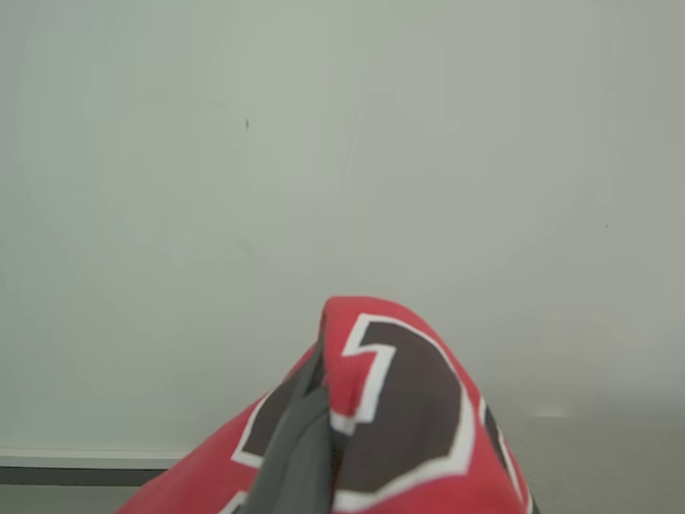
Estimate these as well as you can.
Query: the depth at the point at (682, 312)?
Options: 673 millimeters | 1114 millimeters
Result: 673 millimeters
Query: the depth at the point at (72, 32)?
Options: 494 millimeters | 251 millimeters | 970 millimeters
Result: 494 millimeters
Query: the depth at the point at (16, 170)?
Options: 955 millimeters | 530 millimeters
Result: 530 millimeters
